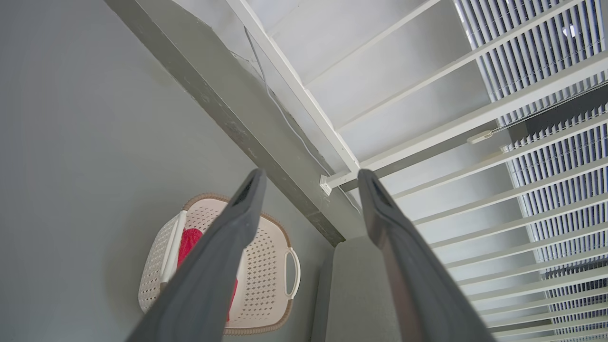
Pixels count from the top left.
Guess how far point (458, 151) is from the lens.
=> Roughly 103.2 centimetres
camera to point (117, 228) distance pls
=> Roughly 41.6 centimetres
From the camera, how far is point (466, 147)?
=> Roughly 101.1 centimetres
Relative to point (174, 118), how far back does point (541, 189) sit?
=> Roughly 26.0 centimetres
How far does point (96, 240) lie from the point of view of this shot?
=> Roughly 38.4 centimetres
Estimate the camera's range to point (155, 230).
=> Roughly 46.9 centimetres
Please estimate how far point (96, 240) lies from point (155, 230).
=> Roughly 10.0 centimetres
